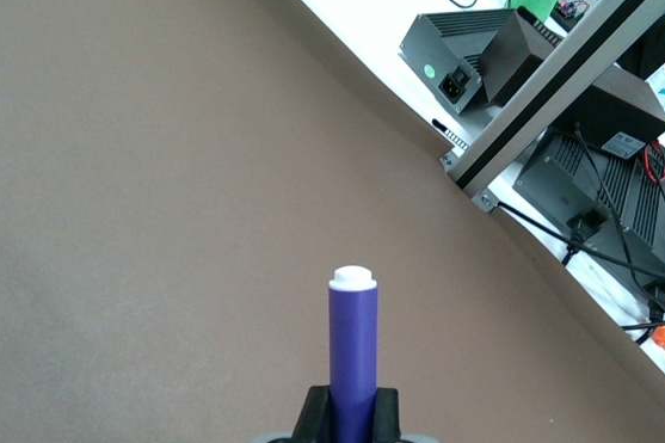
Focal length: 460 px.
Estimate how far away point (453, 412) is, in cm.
34.0
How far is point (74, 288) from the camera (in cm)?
26.8
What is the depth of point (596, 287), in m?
0.515
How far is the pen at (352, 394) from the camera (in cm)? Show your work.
True size ≈ 1.5 cm
Edges: (330, 394), (375, 394)
Size in the image = 375 - 330 = 45 px
Depth = focal length × true size / size in the image = 460 × 1.5 / 45 = 15.3 cm
